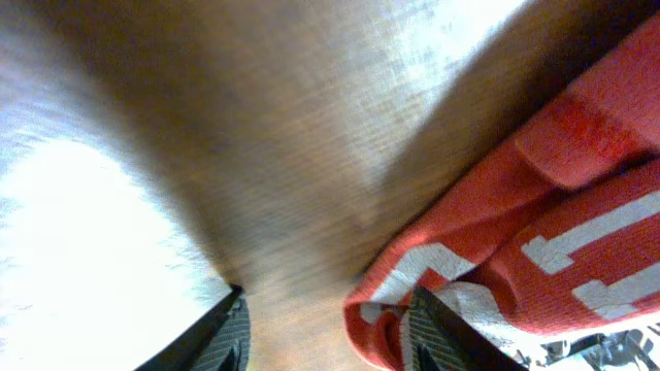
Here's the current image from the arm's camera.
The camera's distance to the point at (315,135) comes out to 2.4 inches.
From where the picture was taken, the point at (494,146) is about 3.2 inches away.
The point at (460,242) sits 3.4 inches from the camera.
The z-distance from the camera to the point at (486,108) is 2.8 inches.
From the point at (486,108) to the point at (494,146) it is 0.6 inches.
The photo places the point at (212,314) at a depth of 2.9 inches.
